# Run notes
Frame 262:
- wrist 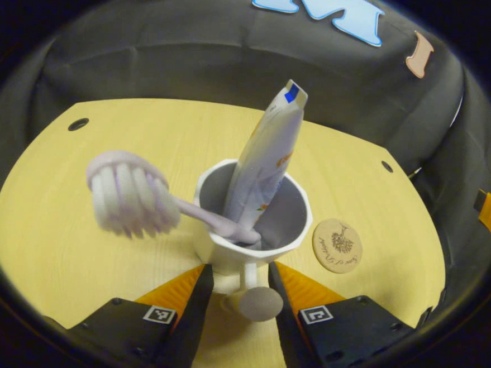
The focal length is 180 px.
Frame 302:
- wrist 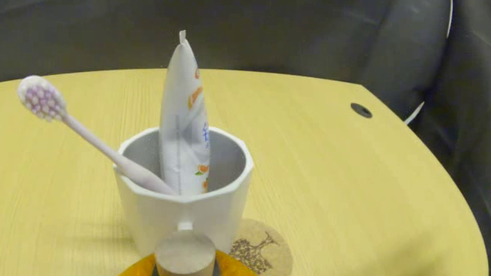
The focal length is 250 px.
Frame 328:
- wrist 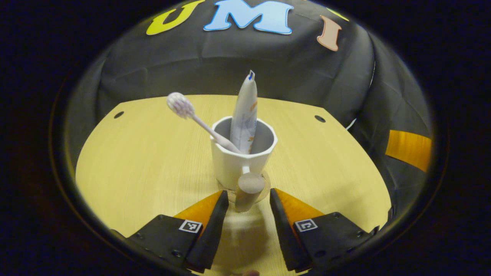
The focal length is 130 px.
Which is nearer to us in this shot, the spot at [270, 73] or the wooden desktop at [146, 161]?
wooden desktop at [146, 161]

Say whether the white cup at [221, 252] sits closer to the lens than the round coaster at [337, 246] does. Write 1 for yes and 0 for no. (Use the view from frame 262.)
1

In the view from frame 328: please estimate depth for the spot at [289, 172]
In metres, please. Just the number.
0.264

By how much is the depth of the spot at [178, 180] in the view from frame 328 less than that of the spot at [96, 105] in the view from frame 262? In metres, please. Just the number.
0.139

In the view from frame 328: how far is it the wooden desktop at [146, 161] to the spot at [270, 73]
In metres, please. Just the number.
0.591

